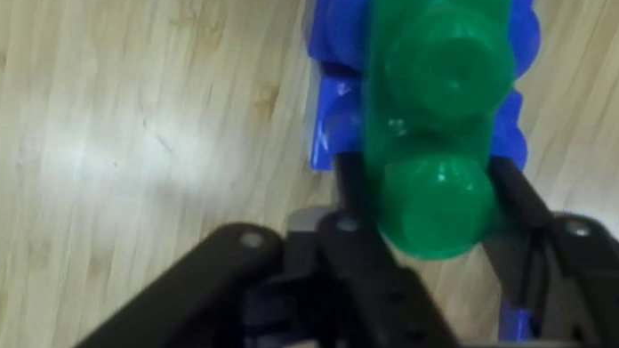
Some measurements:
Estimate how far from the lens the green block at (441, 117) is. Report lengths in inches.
5.6 inches
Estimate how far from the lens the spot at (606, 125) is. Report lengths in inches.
9.7 inches
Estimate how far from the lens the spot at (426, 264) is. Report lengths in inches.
10.6 inches
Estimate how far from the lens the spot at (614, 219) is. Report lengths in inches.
10.4 inches
